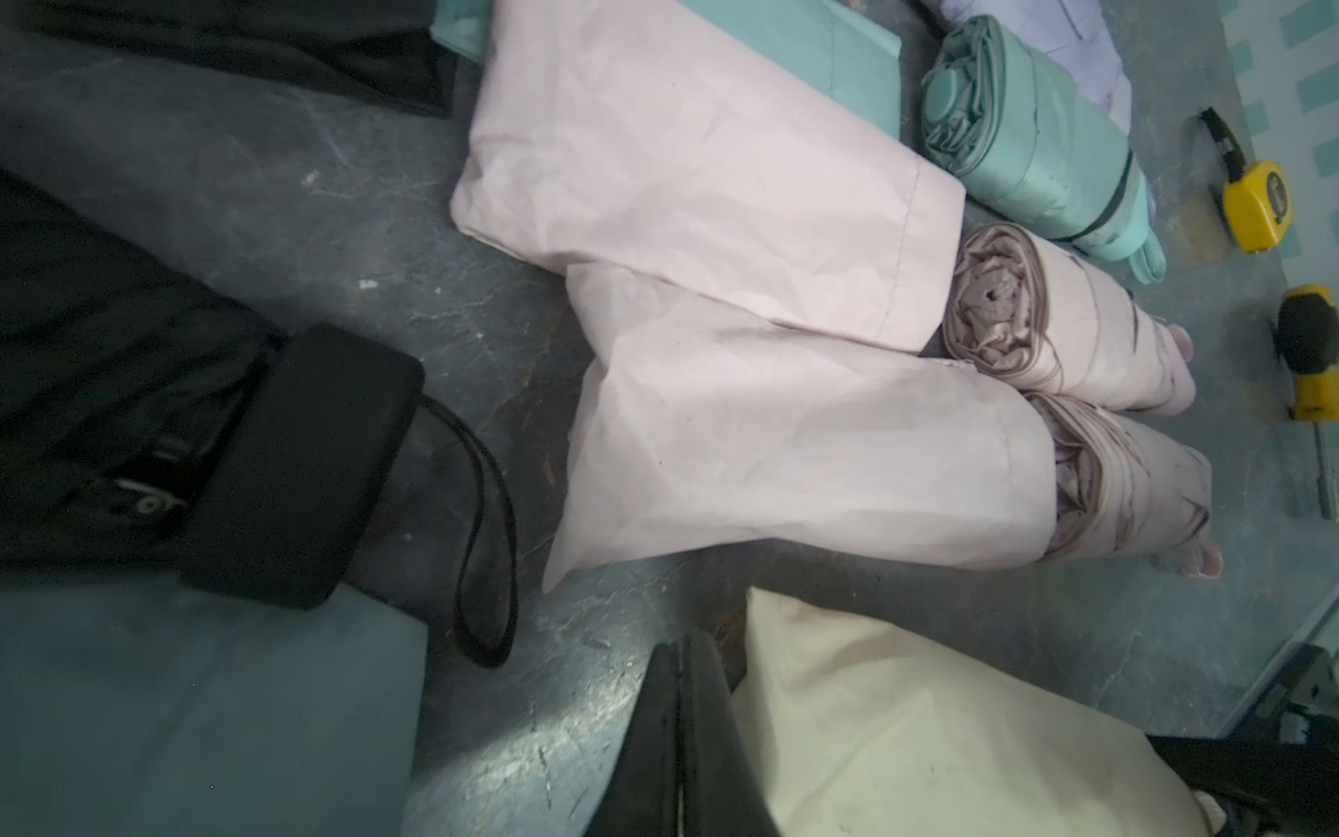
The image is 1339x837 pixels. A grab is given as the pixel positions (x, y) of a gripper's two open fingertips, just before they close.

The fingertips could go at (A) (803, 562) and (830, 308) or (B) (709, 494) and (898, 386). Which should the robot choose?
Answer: A

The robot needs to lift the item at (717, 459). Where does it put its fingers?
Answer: [[798, 566], [828, 302]]

